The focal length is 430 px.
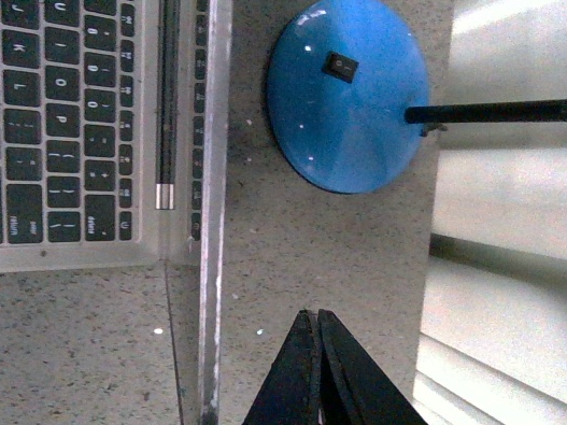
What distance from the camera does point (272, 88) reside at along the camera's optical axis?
0.283m

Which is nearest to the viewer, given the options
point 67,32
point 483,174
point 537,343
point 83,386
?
point 67,32

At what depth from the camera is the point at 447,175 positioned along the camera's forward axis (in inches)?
14.64

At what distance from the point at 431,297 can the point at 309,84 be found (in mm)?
220

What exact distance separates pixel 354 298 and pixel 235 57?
204 millimetres

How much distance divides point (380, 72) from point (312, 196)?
3.87 inches

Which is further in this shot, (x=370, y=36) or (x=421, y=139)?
(x=421, y=139)

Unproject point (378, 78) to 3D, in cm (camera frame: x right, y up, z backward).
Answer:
(6.6, 9.3, -30.3)

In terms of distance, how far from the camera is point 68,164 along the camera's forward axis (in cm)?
22.7

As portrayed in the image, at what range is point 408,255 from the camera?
37.2cm

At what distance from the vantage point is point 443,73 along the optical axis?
370mm

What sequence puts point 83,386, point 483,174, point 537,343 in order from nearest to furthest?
point 83,386 < point 537,343 < point 483,174

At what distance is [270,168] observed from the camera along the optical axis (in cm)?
29.7

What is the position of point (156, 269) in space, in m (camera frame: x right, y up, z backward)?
(-0.080, -0.036, -0.265)

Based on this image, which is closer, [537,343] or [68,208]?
[68,208]

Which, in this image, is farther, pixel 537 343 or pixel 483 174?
pixel 483 174

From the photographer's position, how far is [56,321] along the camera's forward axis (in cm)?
24.0

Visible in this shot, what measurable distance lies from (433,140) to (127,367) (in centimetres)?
29.8

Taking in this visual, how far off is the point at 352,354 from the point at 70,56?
0.219 metres

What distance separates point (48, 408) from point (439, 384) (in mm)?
307

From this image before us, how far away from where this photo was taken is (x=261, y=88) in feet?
0.943

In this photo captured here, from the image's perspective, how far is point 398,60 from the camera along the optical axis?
12.37 inches

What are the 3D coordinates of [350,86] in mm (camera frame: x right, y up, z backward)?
(45, 85, -293)
